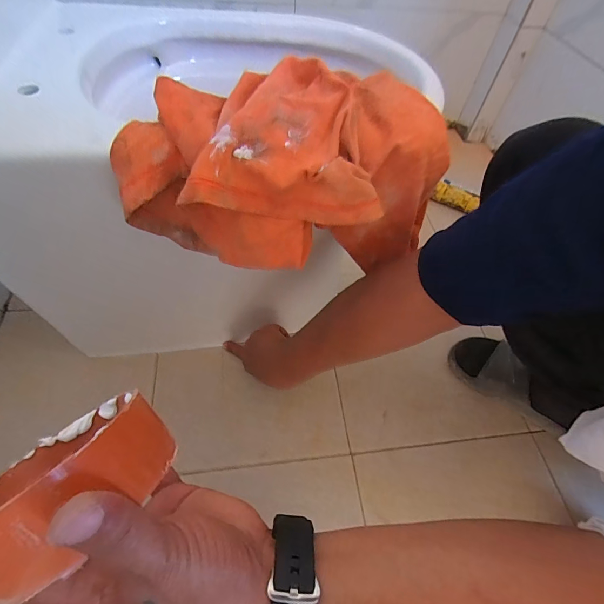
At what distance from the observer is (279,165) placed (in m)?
0.28

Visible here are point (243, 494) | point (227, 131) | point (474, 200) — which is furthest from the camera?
point (474, 200)

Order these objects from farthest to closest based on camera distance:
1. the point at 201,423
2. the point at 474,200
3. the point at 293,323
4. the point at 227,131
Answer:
the point at 474,200
the point at 293,323
the point at 201,423
the point at 227,131

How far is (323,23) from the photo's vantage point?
18.89 inches

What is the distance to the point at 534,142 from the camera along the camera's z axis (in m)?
0.37

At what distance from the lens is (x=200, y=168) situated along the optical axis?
25.6 centimetres

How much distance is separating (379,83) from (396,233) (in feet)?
0.44

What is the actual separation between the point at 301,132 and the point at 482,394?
1.745 ft

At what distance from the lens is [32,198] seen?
376 millimetres

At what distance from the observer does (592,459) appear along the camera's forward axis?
0.22m

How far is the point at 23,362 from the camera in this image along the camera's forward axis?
0.57 meters

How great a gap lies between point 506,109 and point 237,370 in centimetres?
108.1

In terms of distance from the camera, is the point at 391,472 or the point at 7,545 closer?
the point at 7,545

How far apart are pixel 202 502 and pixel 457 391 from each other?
0.50 meters

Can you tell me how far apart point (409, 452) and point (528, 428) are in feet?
0.70

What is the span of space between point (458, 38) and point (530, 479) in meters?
1.05

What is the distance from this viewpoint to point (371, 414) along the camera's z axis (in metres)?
0.57

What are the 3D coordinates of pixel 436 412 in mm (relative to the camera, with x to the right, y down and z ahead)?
(220, 181, 574)

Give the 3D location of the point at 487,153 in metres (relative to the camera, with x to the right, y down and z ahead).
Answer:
(0.572, -0.457, 1.078)

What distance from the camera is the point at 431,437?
0.55 meters

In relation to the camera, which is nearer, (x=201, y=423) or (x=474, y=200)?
(x=201, y=423)

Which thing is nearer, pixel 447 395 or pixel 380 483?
pixel 380 483

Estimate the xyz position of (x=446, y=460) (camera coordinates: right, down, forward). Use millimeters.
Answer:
(222, 243, 537)
